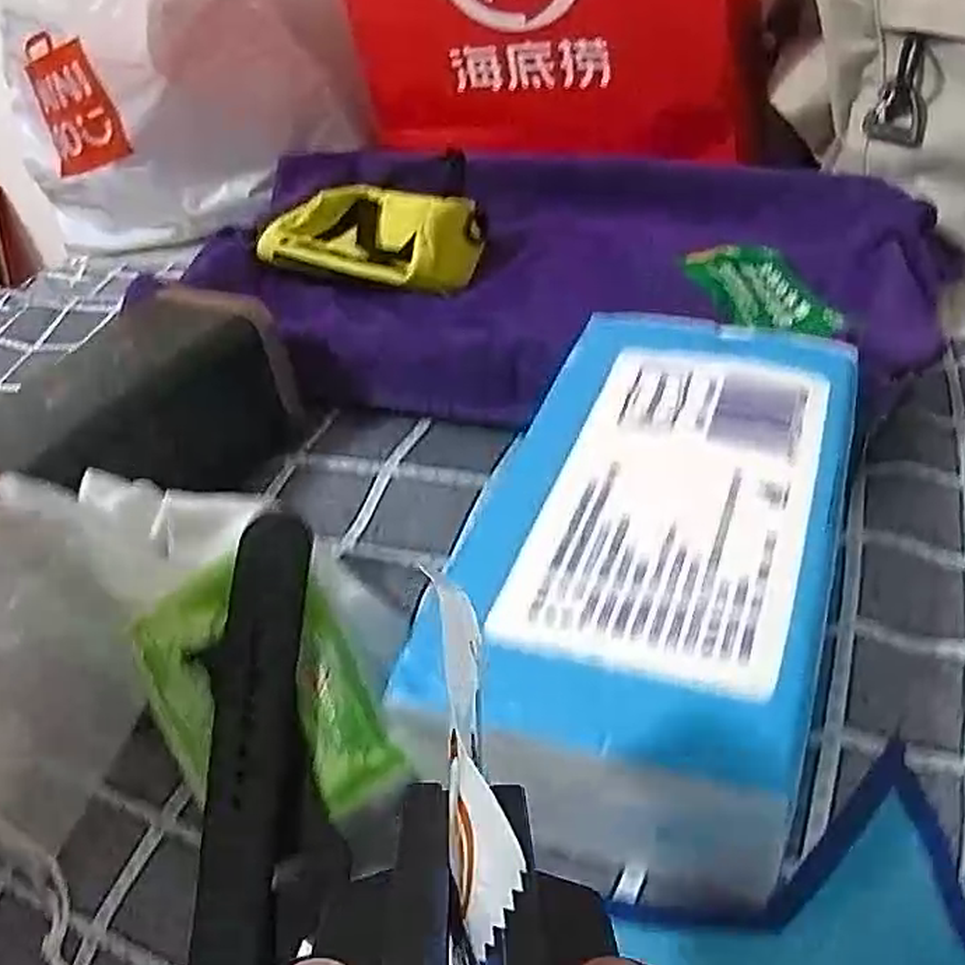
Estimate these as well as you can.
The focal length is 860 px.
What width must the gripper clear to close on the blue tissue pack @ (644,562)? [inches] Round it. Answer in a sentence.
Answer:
Measured across, the blue tissue pack @ (644,562) comes to 3 inches.
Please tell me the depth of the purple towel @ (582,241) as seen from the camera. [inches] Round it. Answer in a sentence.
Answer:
The distance from the camera to the purple towel @ (582,241) is 17 inches.
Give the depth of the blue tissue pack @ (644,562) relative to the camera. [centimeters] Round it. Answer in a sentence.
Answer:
The z-distance from the camera to the blue tissue pack @ (644,562) is 19 centimeters.
